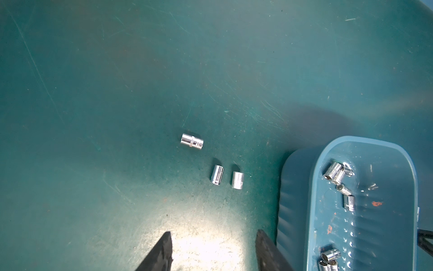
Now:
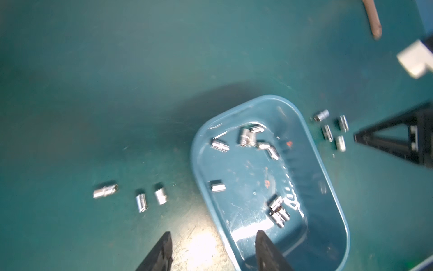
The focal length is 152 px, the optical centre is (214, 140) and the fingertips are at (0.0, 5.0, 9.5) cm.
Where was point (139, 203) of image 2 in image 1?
[216, 174]
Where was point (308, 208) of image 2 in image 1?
out of view
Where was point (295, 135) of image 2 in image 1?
[394, 200]
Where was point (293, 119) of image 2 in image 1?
[404, 183]
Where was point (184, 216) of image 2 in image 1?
[244, 215]
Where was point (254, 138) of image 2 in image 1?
[340, 178]
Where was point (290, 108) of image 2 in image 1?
[410, 170]
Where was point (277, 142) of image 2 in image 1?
[357, 195]
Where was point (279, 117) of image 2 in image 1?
[383, 172]
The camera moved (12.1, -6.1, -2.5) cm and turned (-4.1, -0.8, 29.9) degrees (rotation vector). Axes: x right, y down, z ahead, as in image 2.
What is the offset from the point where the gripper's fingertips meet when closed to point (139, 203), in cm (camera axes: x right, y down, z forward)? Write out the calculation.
Same point in image 1: (216, 174)
Lens distortion: small
Corrected for the turn = (216, 174) rotated by (4.1, 0.8, -29.9) degrees = (232, 157)
Parallax in x = 232 - 139 = 93 px
Pixels from centre = 232 - 214 = 18 px
Depth = (focal length × move right - pixels from centre × move ahead) / parallax = (152 × 12.1 - 18 × (-2.5)) / 93 = (1839.2 - (-45)) / 93 = 1884.2 / 93 = 20.3 cm
Right of the camera ≈ -10.0 cm
Down from the camera ≈ 7.8 cm
From the fingertips = (right, down, depth) - fingertips = (-10.0, 7.8, 20.3) - (0.0, 5.0, 9.5) = (-10.0, 2.8, 10.8) cm
Between the fingers? no
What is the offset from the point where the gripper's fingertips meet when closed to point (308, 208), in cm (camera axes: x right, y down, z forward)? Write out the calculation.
Same point in image 1: out of view, so can't triangulate
Depth ≈ 25.0 cm
Right of the camera ≈ 15.5 cm
Down from the camera ≈ 10.5 cm
From the fingertips = (right, down, depth) - fingertips = (15.5, 10.5, 25.0) - (0.0, 5.0, 9.5) = (15.5, 5.5, 15.5) cm
Between the fingers? no
